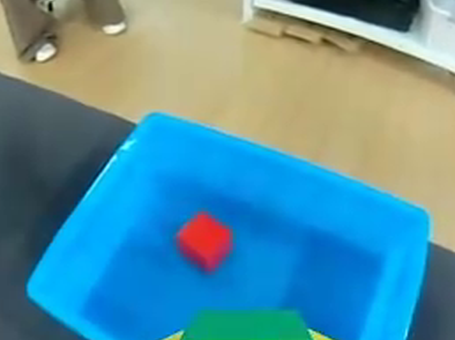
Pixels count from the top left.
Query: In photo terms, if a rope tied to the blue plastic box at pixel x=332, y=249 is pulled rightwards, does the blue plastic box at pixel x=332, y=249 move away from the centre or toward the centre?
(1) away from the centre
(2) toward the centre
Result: (1)
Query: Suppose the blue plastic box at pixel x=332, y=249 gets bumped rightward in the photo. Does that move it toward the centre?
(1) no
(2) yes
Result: (1)
